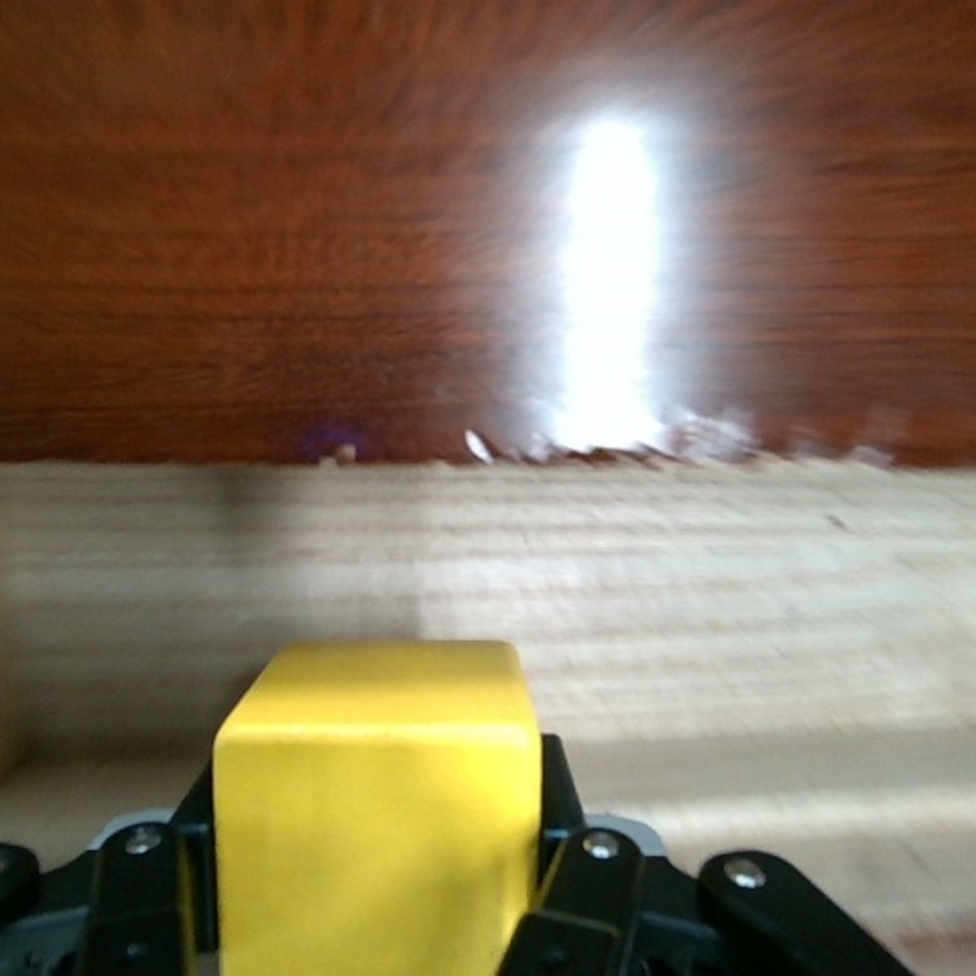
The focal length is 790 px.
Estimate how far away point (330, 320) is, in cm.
12.3
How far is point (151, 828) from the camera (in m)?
0.118
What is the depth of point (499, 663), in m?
0.154
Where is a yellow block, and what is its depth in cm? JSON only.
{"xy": [379, 763], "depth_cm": 12.1}
